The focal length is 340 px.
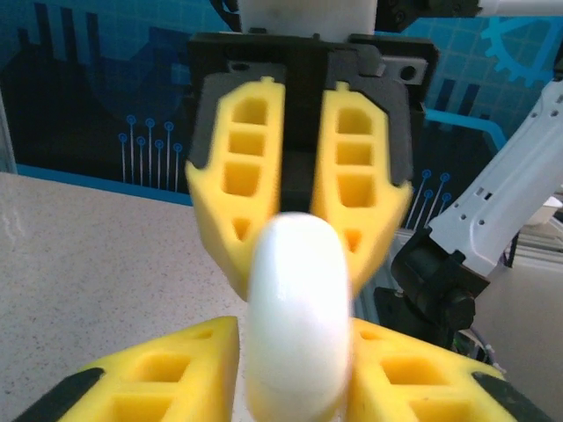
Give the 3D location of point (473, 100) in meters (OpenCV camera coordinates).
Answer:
(0.328, -0.188, 0.579)

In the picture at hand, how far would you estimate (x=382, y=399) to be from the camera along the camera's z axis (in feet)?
0.175

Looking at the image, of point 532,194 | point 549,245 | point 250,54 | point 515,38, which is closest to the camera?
point 250,54

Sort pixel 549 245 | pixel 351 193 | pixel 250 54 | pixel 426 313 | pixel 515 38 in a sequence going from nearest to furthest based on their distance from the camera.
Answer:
1. pixel 351 193
2. pixel 250 54
3. pixel 426 313
4. pixel 515 38
5. pixel 549 245

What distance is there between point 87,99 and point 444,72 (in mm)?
641

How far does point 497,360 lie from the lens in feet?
1.423

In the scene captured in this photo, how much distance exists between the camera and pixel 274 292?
0.061 meters

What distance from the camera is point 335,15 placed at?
130 millimetres

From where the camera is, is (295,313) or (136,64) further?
(136,64)

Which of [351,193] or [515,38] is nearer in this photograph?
[351,193]

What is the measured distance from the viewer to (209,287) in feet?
1.529

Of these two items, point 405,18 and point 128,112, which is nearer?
point 405,18

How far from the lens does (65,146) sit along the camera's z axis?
0.685 meters

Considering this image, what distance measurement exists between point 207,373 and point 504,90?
0.679 metres

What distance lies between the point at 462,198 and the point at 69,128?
0.698m

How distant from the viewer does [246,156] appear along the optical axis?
0.098 metres

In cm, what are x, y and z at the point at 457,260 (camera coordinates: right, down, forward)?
(17.0, 4.8, 32.7)

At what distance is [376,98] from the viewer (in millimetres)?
107

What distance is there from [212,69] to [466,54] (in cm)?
56.9

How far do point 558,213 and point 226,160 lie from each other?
108.1 cm

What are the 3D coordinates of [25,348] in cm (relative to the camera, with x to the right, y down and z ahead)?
(-26.0, 14.0, 34.3)

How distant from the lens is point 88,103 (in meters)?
0.642

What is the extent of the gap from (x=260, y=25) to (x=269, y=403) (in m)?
0.125
